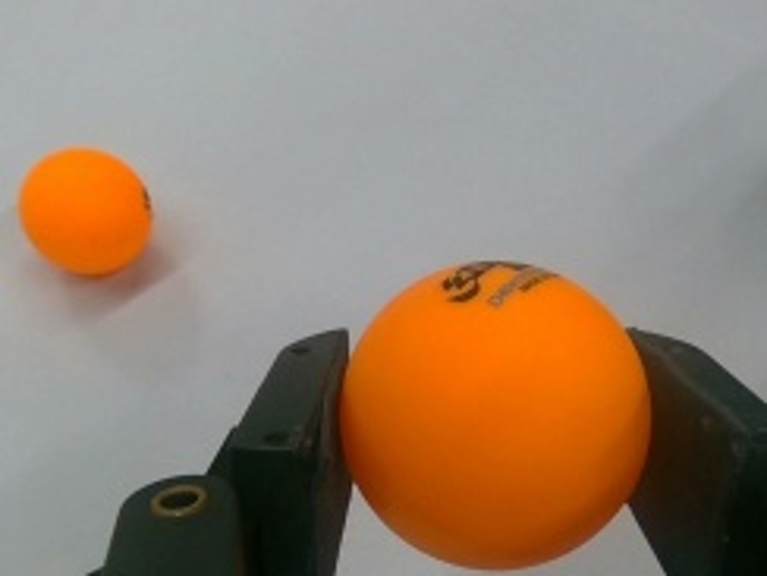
width across the ball at (83, 203): 3.9 cm
the ball at (83, 203) depth from viewpoint: 21.1 cm
